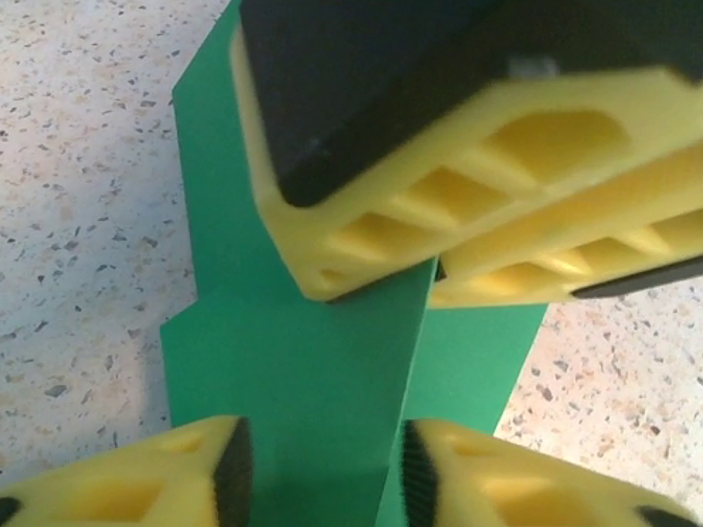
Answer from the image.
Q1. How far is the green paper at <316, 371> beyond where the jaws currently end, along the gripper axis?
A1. 0.2 inches

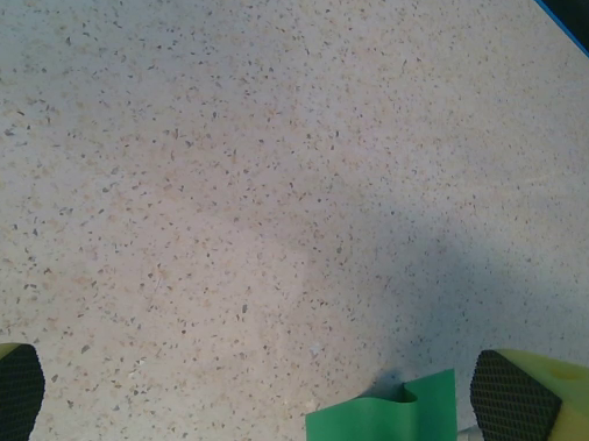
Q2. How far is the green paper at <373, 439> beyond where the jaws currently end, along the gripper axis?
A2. 5.7 inches

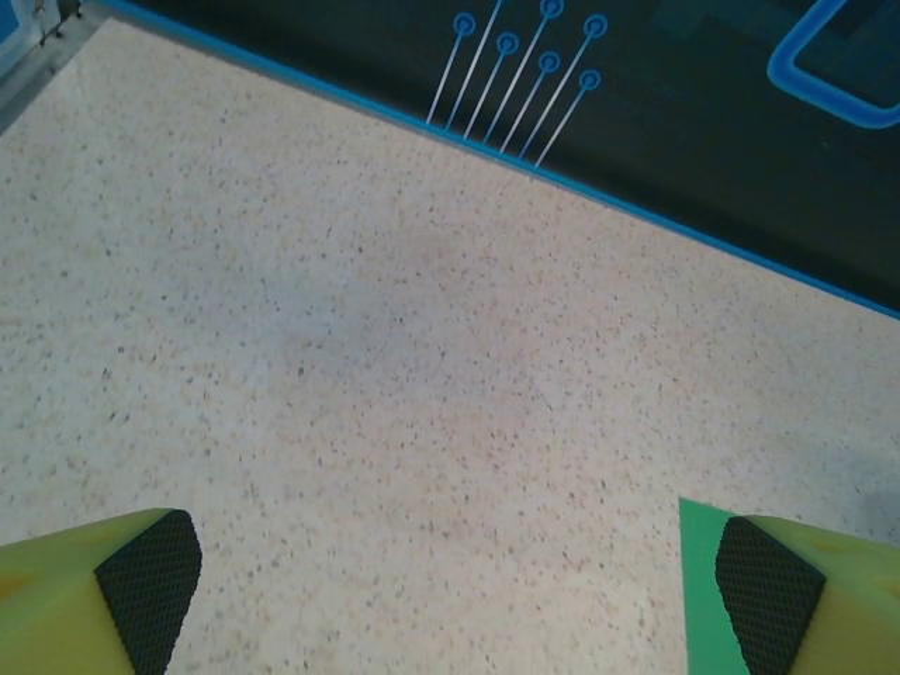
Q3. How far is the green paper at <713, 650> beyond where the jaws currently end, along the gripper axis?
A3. 5.8 inches

